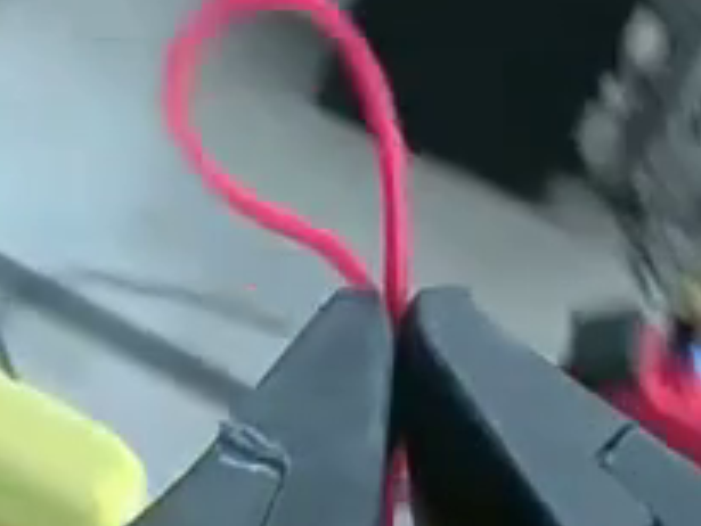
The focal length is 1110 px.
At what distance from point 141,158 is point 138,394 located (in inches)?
26.28

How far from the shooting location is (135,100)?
2.352 metres

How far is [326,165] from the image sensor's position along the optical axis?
7.916 feet

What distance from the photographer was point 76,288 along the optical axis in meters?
1.780

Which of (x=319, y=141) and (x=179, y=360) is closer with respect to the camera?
(x=179, y=360)

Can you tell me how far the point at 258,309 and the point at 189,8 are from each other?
3.961 feet

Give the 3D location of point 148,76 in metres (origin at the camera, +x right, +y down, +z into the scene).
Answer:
(-0.456, -0.422, 2.460)

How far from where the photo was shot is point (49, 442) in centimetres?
30.3

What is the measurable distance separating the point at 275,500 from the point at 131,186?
2.058 m

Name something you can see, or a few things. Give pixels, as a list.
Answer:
- red rubber band (295, 97)

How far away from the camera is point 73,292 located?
1.768 m

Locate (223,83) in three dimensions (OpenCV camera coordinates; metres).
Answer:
(-0.298, -0.422, 2.561)

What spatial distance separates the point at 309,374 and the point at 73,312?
5.587ft

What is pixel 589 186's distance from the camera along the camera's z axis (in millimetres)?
2800

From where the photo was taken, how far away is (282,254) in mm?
2082

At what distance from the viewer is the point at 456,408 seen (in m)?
0.083
